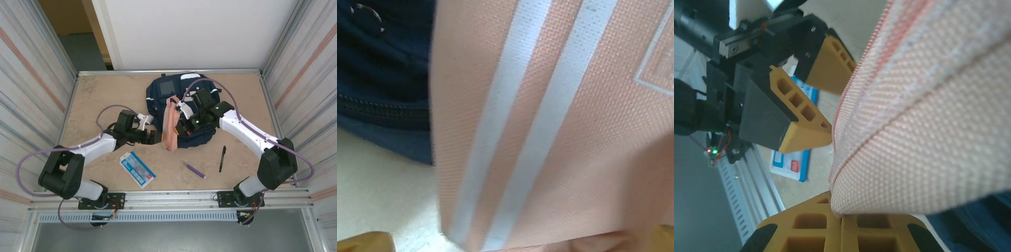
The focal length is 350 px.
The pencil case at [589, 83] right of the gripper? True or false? True.
